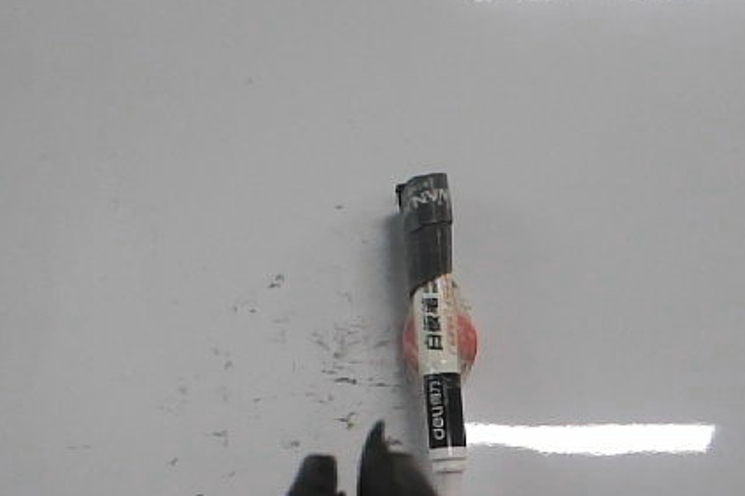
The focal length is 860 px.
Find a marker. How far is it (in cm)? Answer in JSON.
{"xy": [438, 330], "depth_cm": 32.3}
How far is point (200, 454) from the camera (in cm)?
33.8
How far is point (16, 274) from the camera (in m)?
0.355
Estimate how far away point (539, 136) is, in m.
0.362
